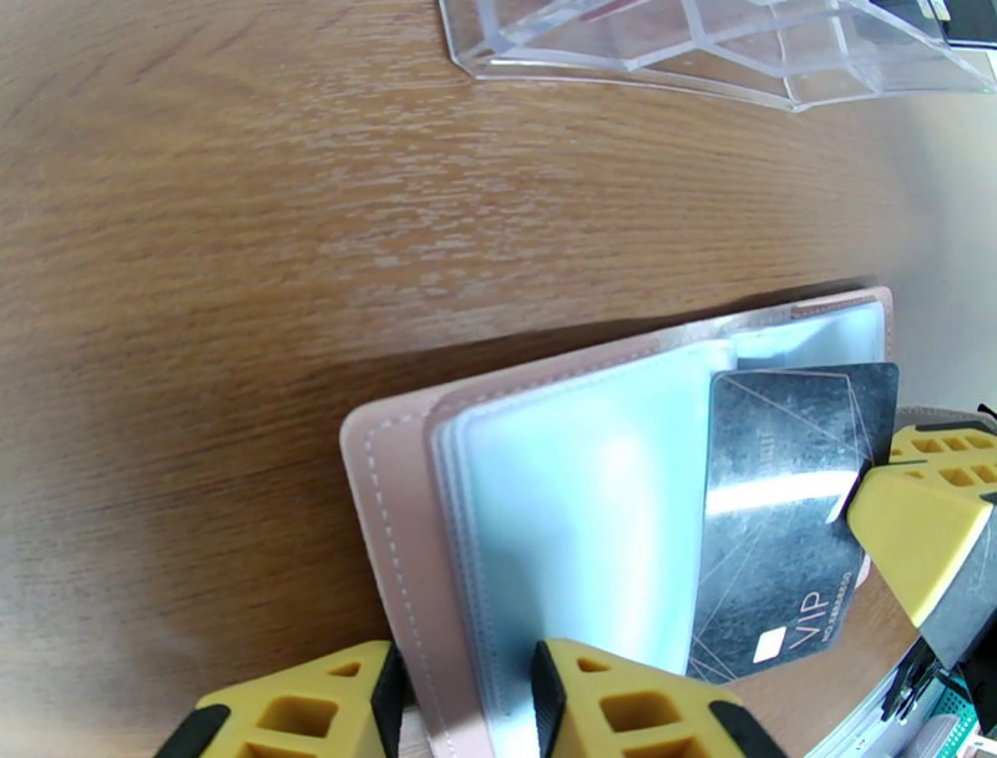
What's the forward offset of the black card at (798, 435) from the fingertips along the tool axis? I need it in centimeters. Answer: 2.1 centimeters more.
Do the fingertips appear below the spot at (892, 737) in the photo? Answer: No.
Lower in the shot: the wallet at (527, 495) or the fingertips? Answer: In the shot, the fingertips appear lower than the wallet at (527, 495).
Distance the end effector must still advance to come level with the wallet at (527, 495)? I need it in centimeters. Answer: 0.9 centimeters from the fingertips.
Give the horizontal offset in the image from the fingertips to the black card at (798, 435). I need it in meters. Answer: 0.066 meters right or so.
